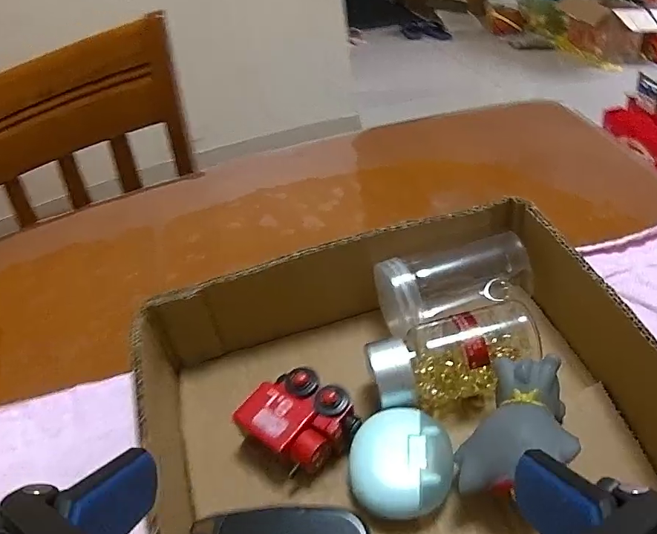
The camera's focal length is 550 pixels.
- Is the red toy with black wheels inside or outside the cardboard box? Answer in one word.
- Inside
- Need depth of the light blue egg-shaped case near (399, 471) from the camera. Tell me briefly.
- About 24.4 cm from the camera.
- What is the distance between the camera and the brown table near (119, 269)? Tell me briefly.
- About 45.5 cm from the camera.
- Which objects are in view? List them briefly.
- Red toy vehicle, light blue case, two clear jars, grey figure, cardboard box, table, chair, cloth
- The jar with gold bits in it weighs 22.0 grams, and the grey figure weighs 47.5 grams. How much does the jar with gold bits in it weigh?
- 22.0 grams
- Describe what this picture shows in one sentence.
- An open cardboard box holding several small items sits on a cloth-covered wooden table, with a wooden chair behind it and gripper fingers at the bottom edges.
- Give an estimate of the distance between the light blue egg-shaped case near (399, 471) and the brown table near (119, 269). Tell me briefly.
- They're about 31.5 cm apart.
